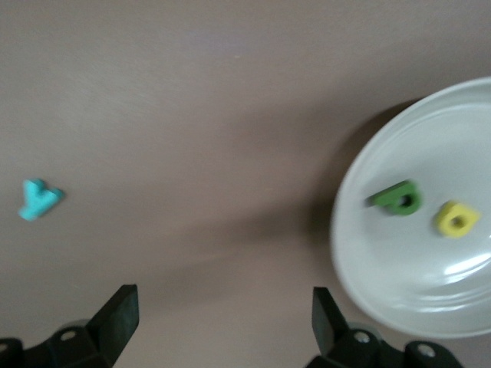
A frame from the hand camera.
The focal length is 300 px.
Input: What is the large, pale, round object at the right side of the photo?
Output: It is a plate with a glossy surface.
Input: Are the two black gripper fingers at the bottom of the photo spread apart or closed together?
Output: The two gripper fingers are spread apart.
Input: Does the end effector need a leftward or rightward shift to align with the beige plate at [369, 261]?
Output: right
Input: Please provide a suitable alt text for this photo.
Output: A robot gripper is positioned over a plain surface with a white plate holding a green and a yellow piece, while a turquoise Y-shaped piece lies to the left.
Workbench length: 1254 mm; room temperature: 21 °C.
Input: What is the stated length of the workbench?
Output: 1254 mm
